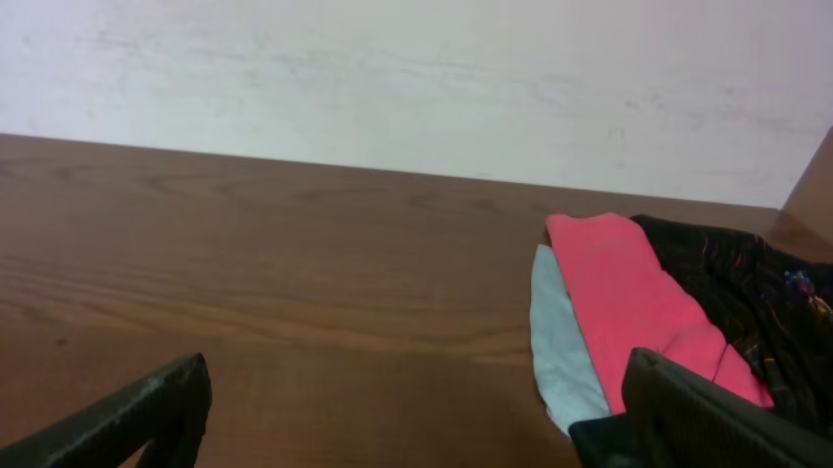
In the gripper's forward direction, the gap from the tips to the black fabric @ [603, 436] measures 11 cm.
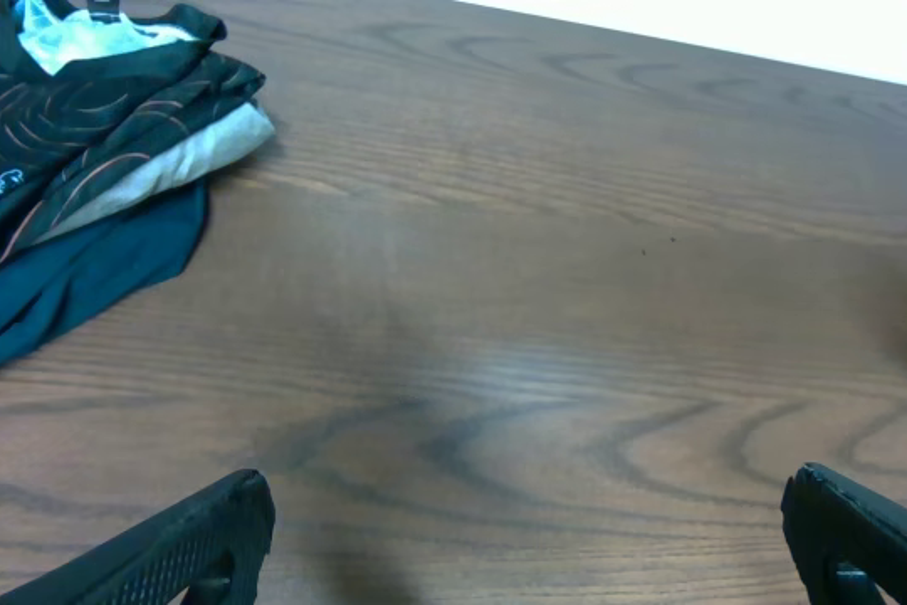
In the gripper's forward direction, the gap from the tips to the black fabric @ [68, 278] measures 22 cm.
